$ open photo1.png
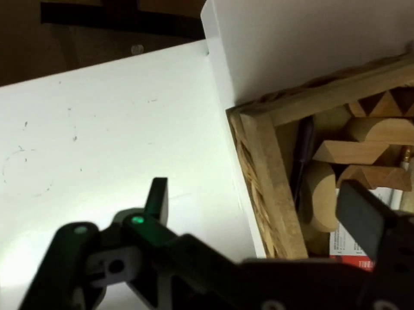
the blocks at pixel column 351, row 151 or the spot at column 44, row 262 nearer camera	The spot at column 44, row 262.
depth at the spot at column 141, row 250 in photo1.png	4.1 inches.
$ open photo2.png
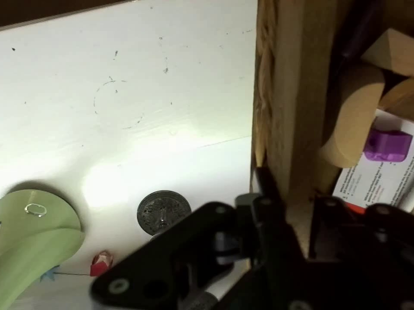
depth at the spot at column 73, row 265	22.6 inches.
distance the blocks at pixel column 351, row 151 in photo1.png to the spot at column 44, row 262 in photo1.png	11.0 inches.
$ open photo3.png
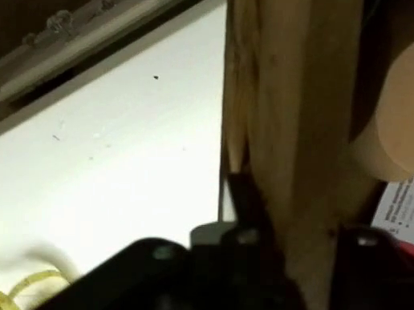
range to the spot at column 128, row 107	20.5 inches.
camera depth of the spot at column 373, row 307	4.2 inches.
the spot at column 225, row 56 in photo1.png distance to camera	14.9 inches.
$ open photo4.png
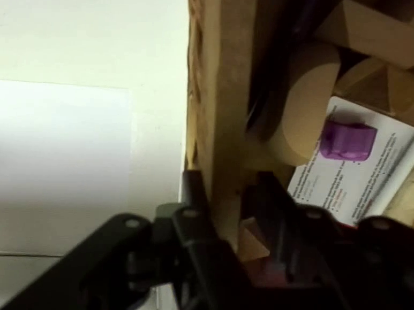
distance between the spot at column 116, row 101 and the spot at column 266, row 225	13.0 inches.
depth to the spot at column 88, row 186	18.8 inches.
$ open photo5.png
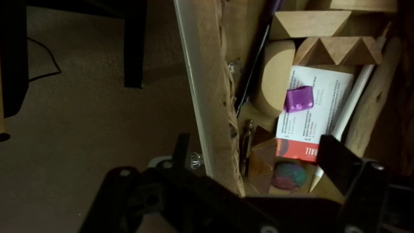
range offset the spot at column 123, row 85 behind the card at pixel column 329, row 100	34.5 inches.
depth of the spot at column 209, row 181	3.8 inches.
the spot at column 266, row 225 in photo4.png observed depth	6.4 inches.
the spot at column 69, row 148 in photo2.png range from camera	19.8 inches.
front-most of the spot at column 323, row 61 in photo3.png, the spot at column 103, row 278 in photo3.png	The spot at column 103, row 278 in photo3.png.
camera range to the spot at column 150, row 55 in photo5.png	42.7 inches.
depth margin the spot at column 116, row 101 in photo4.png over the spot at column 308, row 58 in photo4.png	9.1 inches.
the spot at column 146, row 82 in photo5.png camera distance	43.8 inches.
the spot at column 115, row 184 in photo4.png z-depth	19.0 inches.
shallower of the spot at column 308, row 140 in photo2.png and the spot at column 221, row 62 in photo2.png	The spot at column 308, row 140 in photo2.png.
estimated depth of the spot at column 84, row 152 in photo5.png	46.9 inches.
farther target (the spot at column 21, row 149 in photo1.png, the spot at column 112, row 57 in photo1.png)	The spot at column 112, row 57 in photo1.png.
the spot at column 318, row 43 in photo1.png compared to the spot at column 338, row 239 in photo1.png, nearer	The spot at column 338, row 239 in photo1.png.
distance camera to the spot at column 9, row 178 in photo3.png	22.0 inches.
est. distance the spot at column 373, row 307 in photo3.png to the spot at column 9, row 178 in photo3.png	19.9 inches.
